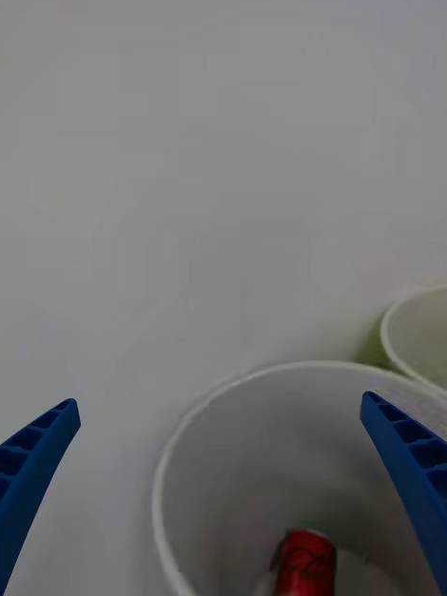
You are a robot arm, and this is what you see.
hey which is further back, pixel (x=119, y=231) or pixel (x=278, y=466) pixel (x=278, y=466)
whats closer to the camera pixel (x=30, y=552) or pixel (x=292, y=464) pixel (x=30, y=552)
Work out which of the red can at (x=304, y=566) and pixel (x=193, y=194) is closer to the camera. pixel (x=193, y=194)
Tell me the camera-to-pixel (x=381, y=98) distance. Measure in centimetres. approx. 30.8 cm
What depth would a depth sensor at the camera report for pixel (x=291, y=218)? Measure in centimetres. approx. 29.9 cm
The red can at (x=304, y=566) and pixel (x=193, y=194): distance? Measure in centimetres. approx. 32.5 cm
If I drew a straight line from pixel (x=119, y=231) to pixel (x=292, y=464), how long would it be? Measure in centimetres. approx. 24.9 cm
